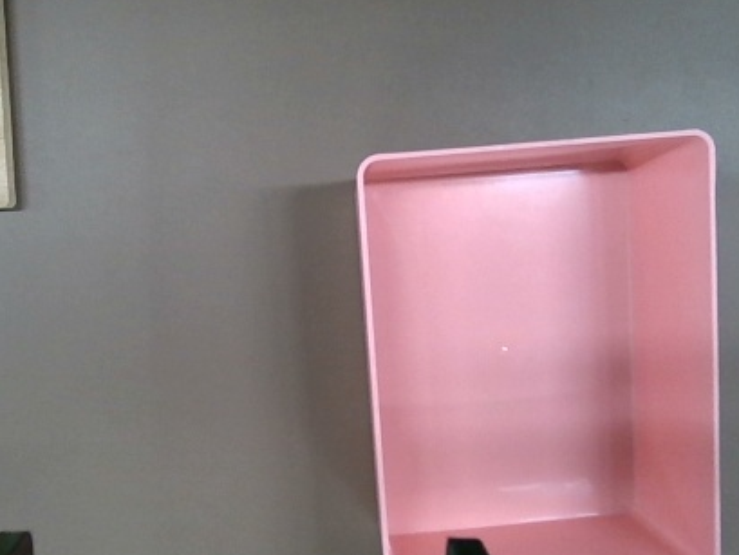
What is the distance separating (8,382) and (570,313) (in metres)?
0.467

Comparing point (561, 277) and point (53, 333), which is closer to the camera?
point (53, 333)

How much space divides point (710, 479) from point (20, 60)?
608mm

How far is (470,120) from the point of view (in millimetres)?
577

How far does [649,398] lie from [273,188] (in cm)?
34.9

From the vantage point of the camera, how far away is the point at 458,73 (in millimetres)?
573

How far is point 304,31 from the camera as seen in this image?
0.554m

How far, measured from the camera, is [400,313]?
0.579m

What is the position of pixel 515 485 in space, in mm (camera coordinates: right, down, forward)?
(122, 176, 604)

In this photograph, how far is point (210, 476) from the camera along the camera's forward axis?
569mm

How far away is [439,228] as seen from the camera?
57.9 centimetres

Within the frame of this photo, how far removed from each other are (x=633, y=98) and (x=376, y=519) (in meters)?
0.406

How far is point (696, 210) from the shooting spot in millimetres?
524

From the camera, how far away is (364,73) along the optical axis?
0.563m

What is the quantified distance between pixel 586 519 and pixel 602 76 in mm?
368

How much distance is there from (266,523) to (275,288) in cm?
19.9

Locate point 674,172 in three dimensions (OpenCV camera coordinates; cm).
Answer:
(22.4, -7.7, 54.5)

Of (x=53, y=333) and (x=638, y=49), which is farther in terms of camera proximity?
(x=638, y=49)

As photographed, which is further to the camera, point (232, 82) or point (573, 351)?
point (573, 351)

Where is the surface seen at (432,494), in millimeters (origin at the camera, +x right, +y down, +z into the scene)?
(52, 183, 595)

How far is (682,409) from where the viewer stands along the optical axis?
55.3 cm
